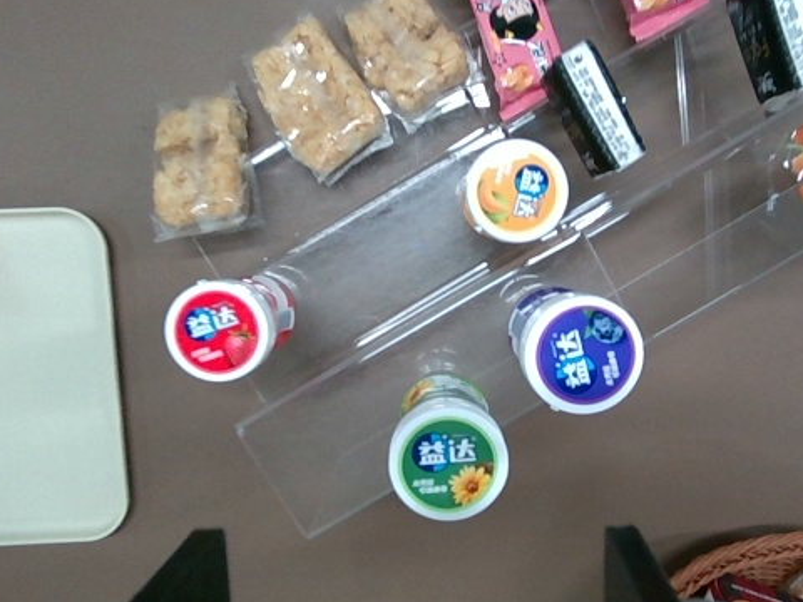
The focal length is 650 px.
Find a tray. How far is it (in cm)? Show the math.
Location: (25, 469)
Endpoints: (12, 209), (25, 542)
Apparent size = √((25 - 12)² + (542 - 209)²) = 333 px
Physical size ≈ 26.8 cm
Distance = focal length × physical size / apparent size = 650 × 26.8 / 333 = 52.3 cm
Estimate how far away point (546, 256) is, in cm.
37.3
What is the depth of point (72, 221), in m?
0.497
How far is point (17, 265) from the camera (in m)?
0.499
